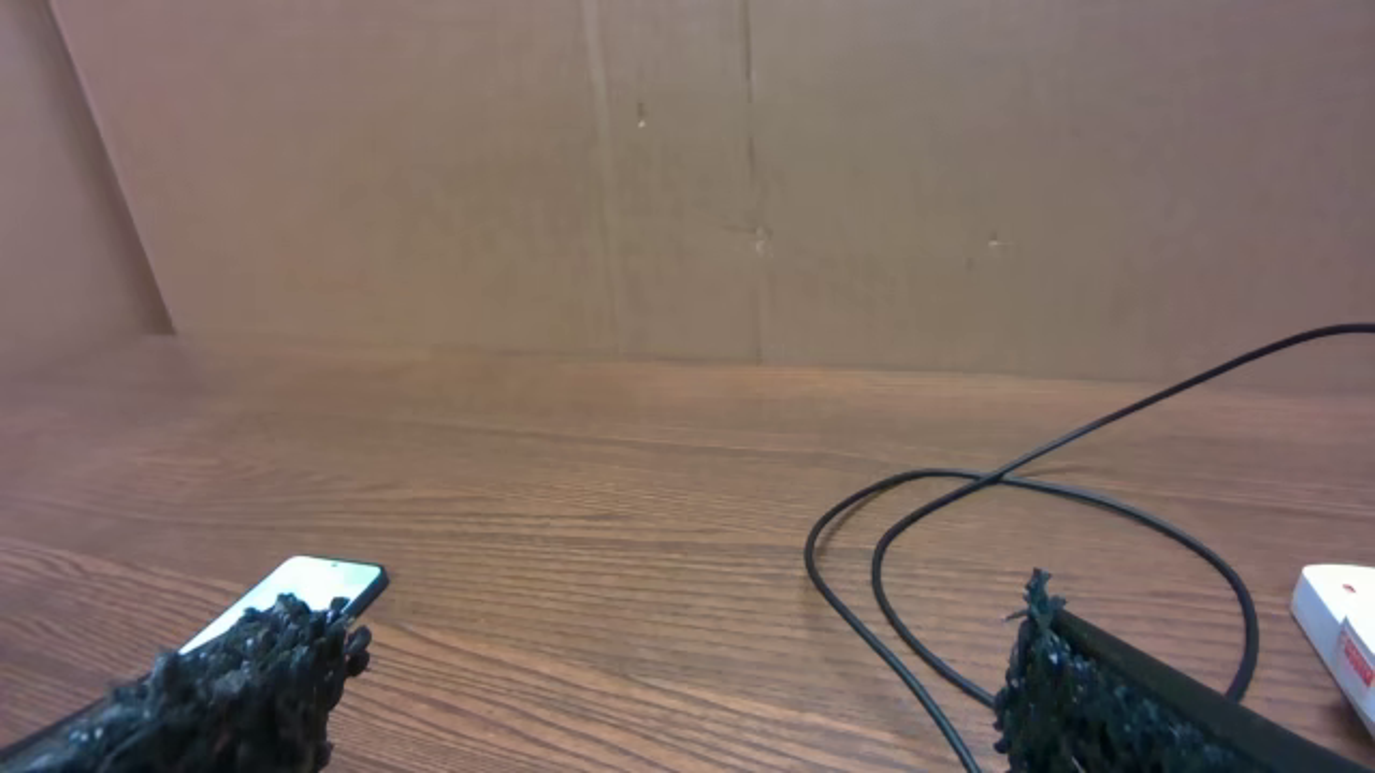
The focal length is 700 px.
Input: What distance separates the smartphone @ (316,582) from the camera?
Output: about 407 millimetres
